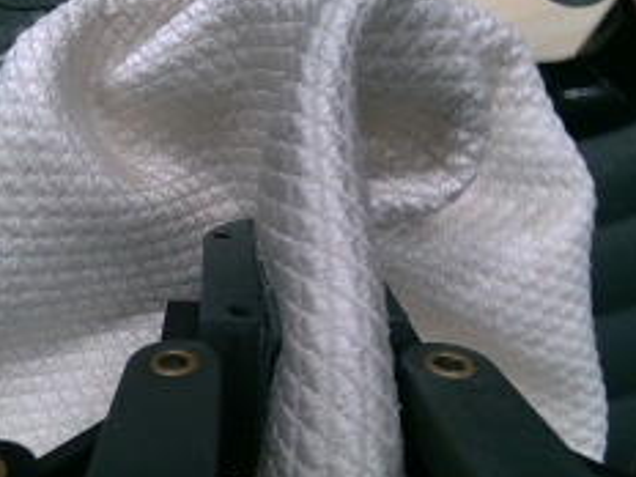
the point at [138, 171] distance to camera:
138 mm
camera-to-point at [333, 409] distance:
74 mm
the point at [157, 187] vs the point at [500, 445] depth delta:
75 mm
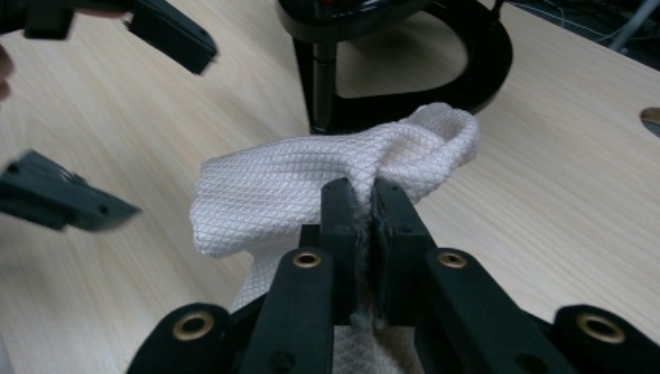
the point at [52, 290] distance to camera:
218 mm
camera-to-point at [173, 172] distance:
274 mm
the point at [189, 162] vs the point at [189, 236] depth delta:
37 mm
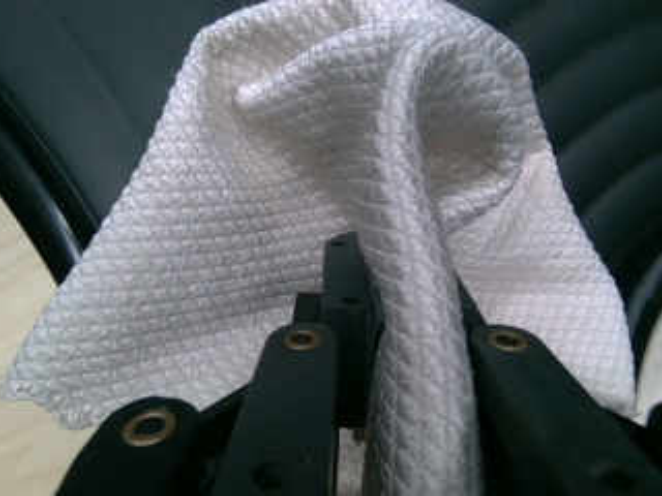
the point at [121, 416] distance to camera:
61 mm
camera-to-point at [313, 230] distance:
162 mm
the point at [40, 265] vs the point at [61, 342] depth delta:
130 mm
